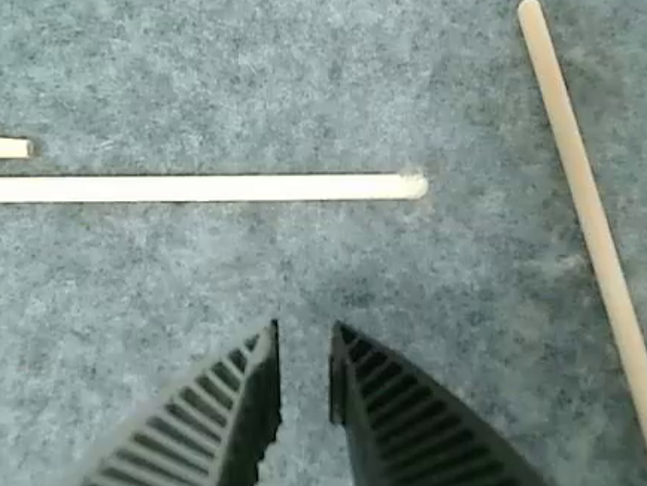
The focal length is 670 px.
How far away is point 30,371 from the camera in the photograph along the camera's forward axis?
0.586 ft

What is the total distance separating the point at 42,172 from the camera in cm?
18.2

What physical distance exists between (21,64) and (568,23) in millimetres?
150

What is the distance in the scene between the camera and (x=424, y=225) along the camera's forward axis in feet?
0.592

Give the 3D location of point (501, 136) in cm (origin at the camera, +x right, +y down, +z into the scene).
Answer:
(4.9, -2.9, 18.2)

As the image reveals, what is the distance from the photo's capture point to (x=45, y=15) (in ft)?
0.614

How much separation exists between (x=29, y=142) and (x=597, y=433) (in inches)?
6.64

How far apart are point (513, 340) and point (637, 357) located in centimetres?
3.3

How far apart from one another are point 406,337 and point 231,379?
7.3 centimetres

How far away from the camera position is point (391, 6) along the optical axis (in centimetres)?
18.6

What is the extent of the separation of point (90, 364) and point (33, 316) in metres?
0.019

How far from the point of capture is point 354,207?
0.181 meters

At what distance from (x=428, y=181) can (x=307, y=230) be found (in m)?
0.035

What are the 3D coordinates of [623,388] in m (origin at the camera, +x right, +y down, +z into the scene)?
(0.079, 0.038, 0.176)

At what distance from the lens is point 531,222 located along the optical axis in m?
0.180

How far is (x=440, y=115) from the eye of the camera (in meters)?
0.183

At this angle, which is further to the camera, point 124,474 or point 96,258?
point 96,258

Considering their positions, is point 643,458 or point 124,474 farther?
point 643,458

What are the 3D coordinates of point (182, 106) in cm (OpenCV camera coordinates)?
(-3.8, -3.7, 18.4)

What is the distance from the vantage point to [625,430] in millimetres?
176
